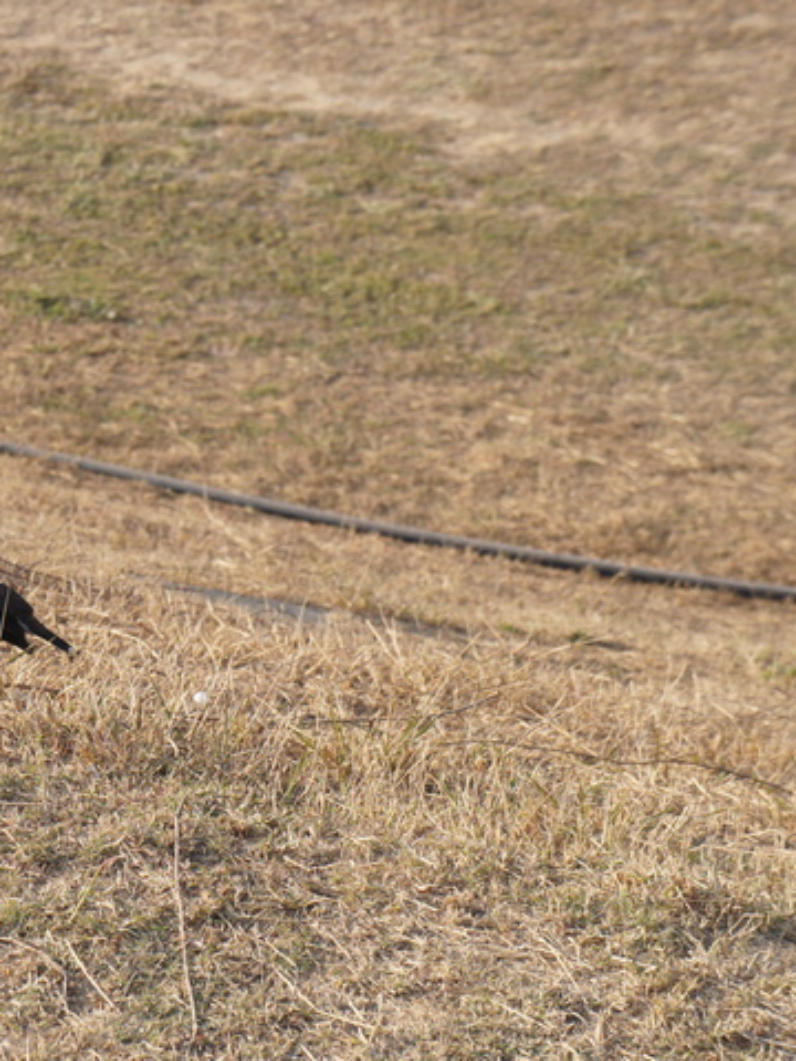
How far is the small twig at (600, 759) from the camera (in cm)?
380.0
